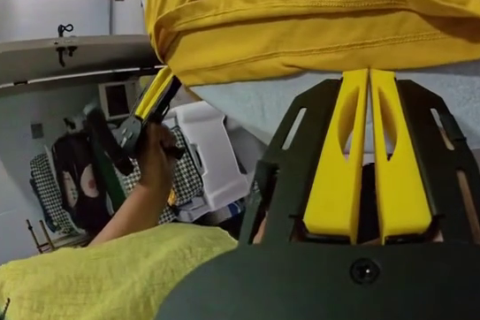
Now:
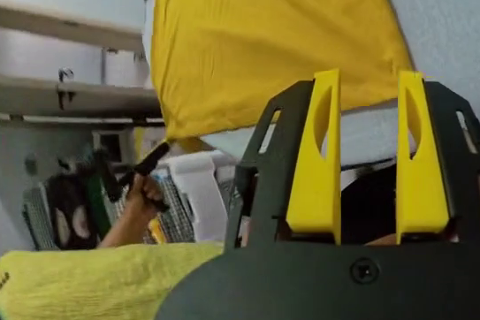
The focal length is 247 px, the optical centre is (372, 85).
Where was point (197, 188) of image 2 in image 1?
[206, 138]
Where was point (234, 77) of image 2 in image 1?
[245, 12]
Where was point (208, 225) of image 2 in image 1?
[217, 177]
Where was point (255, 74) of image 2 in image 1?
[274, 8]
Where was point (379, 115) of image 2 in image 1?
[477, 80]
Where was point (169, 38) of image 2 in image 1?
out of view
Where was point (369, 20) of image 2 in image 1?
out of view
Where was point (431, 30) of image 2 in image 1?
out of view
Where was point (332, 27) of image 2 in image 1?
out of view
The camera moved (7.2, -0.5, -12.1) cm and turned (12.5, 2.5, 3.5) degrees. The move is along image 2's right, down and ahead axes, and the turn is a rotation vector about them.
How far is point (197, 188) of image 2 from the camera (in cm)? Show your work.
Same point in image 1: (206, 138)
Lens distortion: too large to triangulate
Depth ≈ 133.7 cm
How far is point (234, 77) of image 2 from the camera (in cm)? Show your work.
Same point in image 1: (245, 12)
Lens distortion: too large to triangulate
Depth ≈ 41.7 cm
